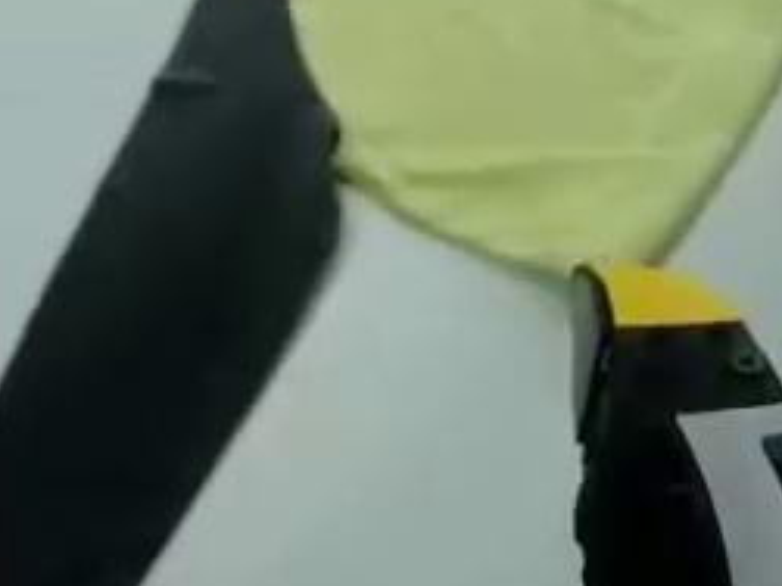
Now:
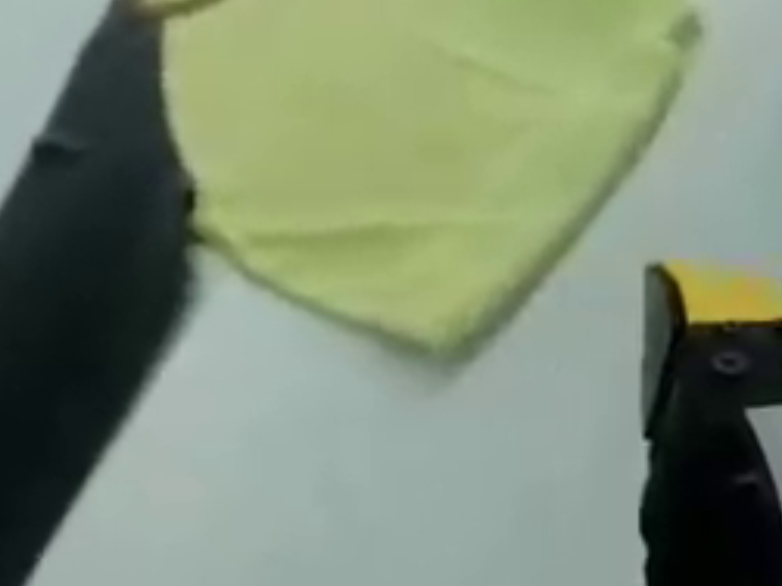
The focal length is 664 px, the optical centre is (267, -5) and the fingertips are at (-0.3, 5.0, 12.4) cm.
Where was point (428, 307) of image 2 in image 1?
[591, 245]
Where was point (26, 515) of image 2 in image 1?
[161, 478]
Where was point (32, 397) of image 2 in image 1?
[164, 353]
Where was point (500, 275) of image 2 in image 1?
[662, 212]
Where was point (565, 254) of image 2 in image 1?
[713, 193]
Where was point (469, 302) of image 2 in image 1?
[633, 239]
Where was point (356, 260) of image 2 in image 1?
[514, 198]
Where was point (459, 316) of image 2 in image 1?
[623, 254]
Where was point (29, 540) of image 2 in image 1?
[164, 507]
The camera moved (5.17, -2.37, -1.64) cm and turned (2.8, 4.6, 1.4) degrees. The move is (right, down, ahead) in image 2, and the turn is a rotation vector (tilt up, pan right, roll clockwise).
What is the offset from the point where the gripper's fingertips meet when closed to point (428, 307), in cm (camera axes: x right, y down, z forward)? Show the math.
In image 1: (591, 245)
Lens distortion: too large to triangulate
Depth by eye ≈ 27.3 cm
Right of the camera ≈ 7.3 cm
Down from the camera ≈ 14.2 cm
From the fingertips = (right, down, depth) - fingertips = (7.3, 14.2, 27.3) - (-0.3, 5.0, 12.4) = (7.6, 9.2, 14.9) cm
If I closed now, would that point be between the fingertips? no
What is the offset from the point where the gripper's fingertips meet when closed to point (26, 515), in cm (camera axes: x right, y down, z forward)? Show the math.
In image 1: (161, 478)
Lens distortion: too large to triangulate
Depth by eye ≈ 20.9 cm
Right of the camera ≈ -10.6 cm
Down from the camera ≈ 22.8 cm
From the fingertips = (right, down, depth) - fingertips = (-10.6, 22.8, 20.9) - (-0.3, 5.0, 12.4) = (-10.3, 17.8, 8.5) cm
If I closed now, would that point be between the fingertips? no
